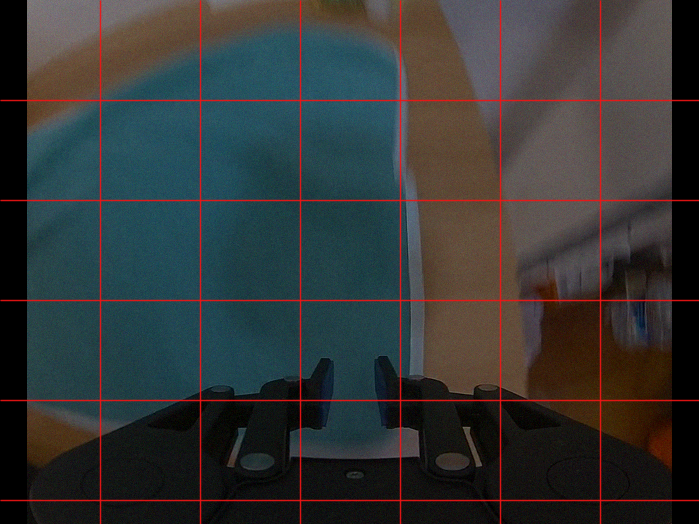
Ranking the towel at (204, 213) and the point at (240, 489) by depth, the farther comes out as the towel at (204, 213).
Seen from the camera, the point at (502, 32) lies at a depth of 27.8 cm.
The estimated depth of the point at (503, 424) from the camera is 6.3 cm.
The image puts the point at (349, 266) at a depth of 18.4 cm.
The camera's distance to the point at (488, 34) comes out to 28.7 cm.
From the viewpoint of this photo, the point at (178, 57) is 23.0 cm away.
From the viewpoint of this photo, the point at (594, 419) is 81.5 cm away.
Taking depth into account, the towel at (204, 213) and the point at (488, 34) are 35.2 cm apart.
